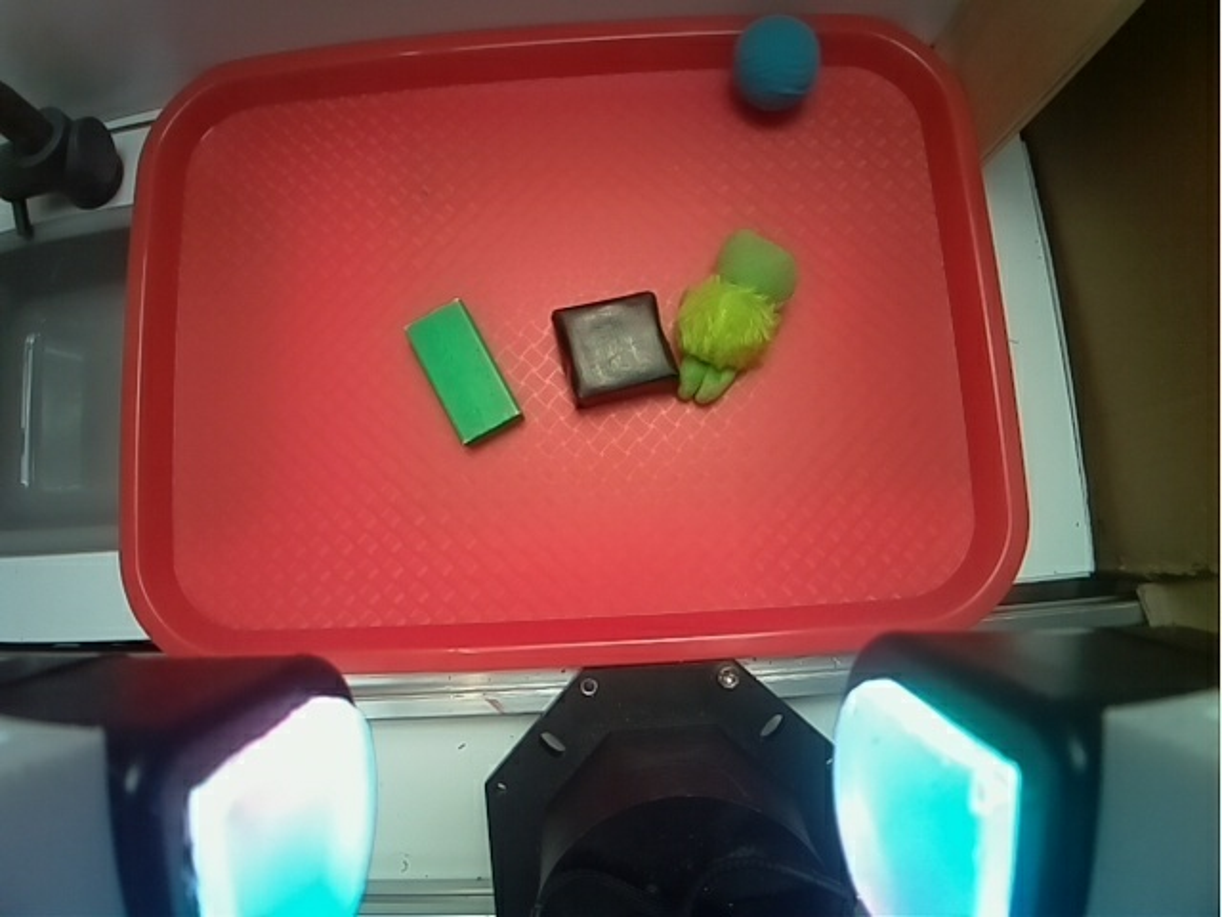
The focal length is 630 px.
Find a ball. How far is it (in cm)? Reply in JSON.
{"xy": [778, 62], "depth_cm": 28.4}
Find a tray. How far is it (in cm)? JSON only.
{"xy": [285, 191], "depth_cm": 30.2}
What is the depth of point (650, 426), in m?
0.292
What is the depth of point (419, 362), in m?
0.288
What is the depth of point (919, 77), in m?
0.297
